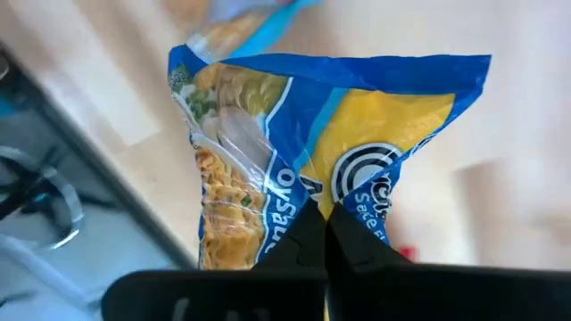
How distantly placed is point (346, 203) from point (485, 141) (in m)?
0.159

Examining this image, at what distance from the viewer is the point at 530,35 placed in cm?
16.5

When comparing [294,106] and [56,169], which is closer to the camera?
[294,106]

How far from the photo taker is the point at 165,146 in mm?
201

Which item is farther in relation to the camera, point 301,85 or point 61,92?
point 61,92

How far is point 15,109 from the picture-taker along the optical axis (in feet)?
0.606

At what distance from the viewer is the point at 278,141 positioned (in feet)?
0.332

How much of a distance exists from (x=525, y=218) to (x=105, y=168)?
33.7 centimetres

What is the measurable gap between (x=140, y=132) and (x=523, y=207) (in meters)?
0.299

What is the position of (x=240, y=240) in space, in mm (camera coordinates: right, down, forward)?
(-21, 33, 121)

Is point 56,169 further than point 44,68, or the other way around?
point 56,169

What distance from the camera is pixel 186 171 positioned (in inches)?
8.34

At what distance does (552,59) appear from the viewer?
17.2 centimetres

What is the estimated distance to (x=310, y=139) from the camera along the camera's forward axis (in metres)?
0.098

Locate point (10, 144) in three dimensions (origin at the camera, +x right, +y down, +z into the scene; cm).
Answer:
(-19.6, -1.2, 19.9)

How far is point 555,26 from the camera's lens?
0.163 m

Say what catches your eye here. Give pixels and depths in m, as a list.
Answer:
- blue-banded packet (303,169): 0.099 m

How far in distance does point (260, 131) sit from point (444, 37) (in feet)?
0.437
